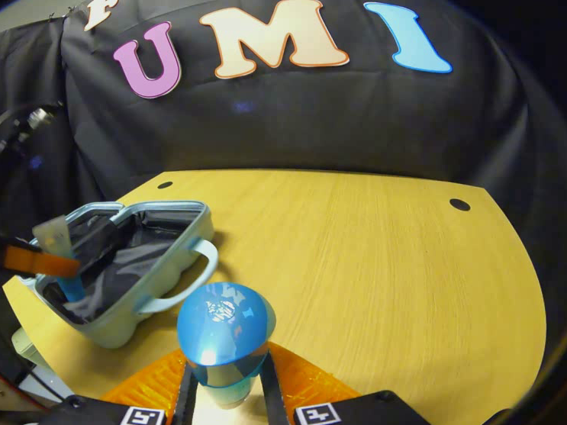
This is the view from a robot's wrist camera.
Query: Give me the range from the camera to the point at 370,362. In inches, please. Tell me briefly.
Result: From the viewpoint of this photo, the point at 370,362 is 8.3 inches away.
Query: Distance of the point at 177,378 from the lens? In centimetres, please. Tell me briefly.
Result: The point at 177,378 appears at a camera distance of 7.7 centimetres.
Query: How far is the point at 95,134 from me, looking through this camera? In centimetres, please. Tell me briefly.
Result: The point at 95,134 appears at a camera distance of 76.7 centimetres.
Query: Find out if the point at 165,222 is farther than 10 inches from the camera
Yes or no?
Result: Yes
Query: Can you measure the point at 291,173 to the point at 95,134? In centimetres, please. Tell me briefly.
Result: The distance from the point at 291,173 to the point at 95,134 is 84.3 centimetres.
